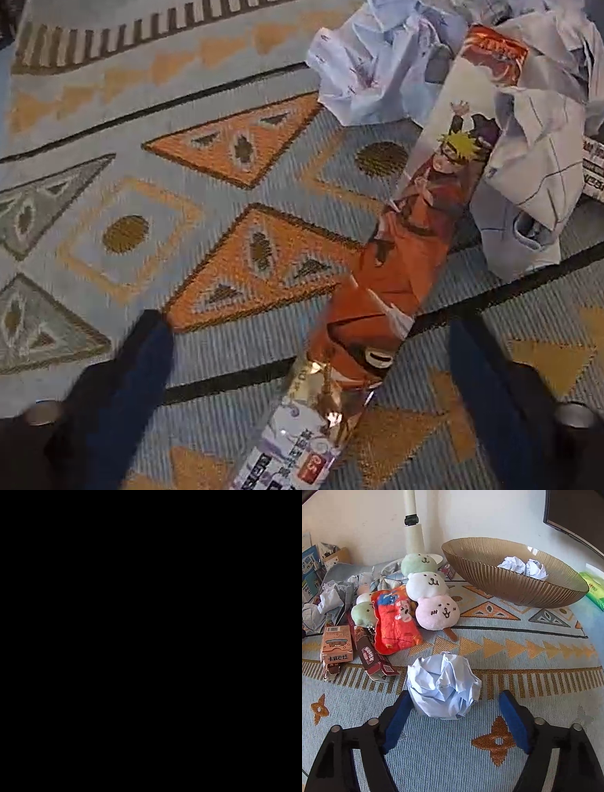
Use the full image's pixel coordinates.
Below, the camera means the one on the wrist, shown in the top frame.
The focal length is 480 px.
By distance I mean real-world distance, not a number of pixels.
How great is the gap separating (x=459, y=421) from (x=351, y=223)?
74 millimetres

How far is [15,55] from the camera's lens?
21.2 cm

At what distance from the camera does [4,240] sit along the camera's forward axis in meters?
0.177

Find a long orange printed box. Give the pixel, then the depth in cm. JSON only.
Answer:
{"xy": [391, 297], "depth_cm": 10.8}

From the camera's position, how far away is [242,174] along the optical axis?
0.178 m

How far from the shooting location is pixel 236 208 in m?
0.171

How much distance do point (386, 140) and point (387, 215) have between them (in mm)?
74

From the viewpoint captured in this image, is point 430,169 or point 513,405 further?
point 430,169

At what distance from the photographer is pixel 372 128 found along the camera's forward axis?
0.182m

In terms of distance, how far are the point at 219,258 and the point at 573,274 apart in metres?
0.118

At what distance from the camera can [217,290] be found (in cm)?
15.6

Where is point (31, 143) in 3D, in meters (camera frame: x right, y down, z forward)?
(-0.132, -0.047, 0.205)

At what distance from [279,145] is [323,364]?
10.1cm

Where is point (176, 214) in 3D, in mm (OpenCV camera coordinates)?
(-46, -11, 173)

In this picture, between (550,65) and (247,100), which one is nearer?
(550,65)

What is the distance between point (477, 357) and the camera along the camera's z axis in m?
0.094

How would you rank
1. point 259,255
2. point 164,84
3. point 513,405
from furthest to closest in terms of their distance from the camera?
point 164,84, point 259,255, point 513,405

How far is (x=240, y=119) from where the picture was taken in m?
0.194
